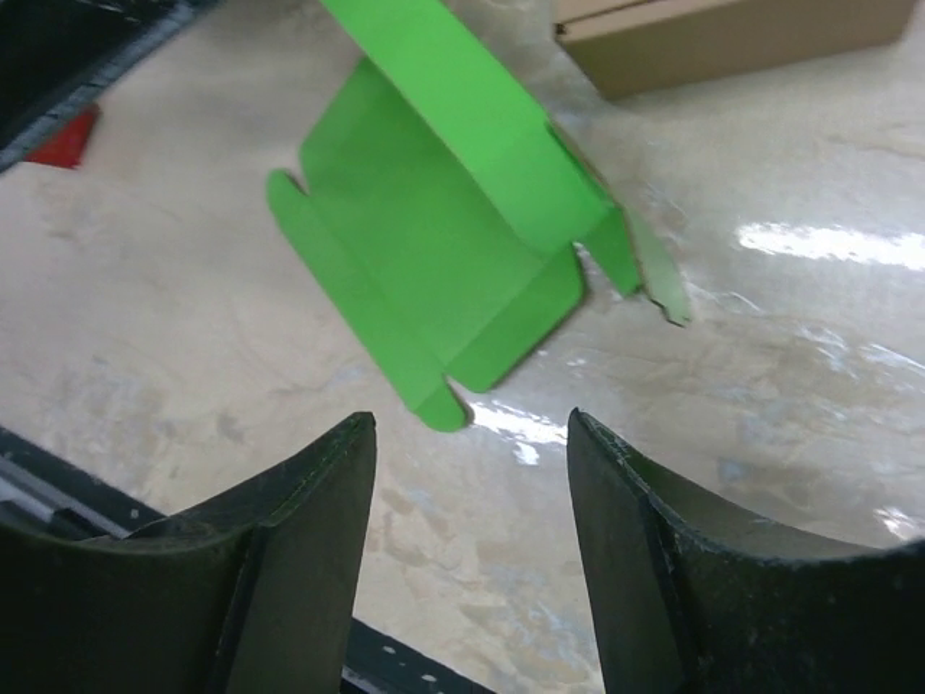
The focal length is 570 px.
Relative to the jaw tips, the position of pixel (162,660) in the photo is lower.
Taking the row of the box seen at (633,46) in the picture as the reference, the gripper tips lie below it.
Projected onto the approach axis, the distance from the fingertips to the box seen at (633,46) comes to 9.7 cm.
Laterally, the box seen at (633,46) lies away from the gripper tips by 4.9 cm right.
